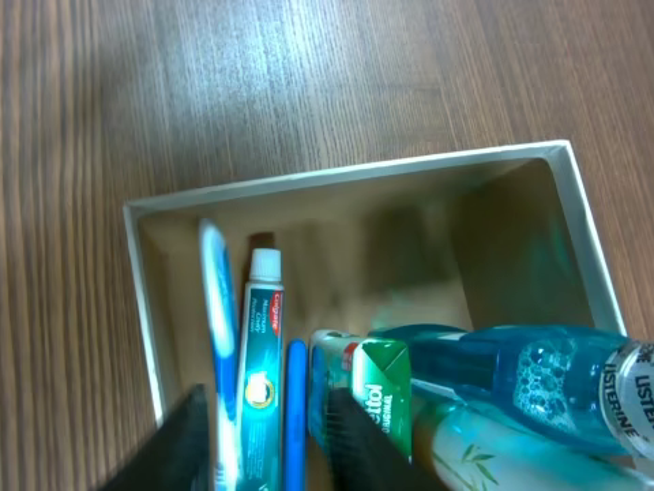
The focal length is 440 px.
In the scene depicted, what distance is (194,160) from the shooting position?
0.26 meters

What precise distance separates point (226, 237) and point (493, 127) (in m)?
0.20

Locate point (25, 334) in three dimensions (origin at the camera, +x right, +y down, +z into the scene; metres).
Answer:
(-0.161, 0.048, 0.219)

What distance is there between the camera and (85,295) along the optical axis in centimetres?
23.0

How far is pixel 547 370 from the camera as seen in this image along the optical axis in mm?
144

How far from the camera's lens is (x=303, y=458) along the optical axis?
9.38 inches

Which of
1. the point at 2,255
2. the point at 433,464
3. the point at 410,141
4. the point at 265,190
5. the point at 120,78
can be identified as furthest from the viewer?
the point at 410,141

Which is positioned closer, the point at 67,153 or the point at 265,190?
the point at 265,190

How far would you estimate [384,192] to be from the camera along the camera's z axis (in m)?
0.22

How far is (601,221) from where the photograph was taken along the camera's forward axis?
0.33 metres

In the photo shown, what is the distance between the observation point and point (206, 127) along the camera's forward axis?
10.36 inches

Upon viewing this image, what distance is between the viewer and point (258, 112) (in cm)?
27.4

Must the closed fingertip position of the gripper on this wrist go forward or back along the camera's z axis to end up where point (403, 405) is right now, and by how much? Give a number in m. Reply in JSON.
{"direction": "forward", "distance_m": 0.080}

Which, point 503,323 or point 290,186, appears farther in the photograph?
point 503,323

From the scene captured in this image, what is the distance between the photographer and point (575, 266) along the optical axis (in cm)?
19.8

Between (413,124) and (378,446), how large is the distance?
10.41 inches

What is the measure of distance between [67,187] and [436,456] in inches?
9.07

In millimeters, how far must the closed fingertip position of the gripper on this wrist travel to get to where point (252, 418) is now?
151

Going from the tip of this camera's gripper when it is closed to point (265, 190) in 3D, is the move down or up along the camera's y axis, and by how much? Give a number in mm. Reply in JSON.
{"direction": "up", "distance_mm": 55}

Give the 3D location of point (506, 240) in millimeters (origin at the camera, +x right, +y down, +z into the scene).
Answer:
(91, -3, 237)

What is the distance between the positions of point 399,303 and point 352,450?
21.1 centimetres

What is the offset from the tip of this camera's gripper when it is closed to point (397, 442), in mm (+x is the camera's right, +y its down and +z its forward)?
(37, 40, 77)

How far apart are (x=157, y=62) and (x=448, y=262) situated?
0.22 m

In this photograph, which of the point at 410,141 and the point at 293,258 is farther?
the point at 410,141

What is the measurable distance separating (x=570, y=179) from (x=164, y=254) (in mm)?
200

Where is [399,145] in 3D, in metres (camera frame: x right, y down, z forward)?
(0.047, -0.066, 0.297)

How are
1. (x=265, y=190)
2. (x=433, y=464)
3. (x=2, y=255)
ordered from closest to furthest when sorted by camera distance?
(x=265, y=190)
(x=433, y=464)
(x=2, y=255)
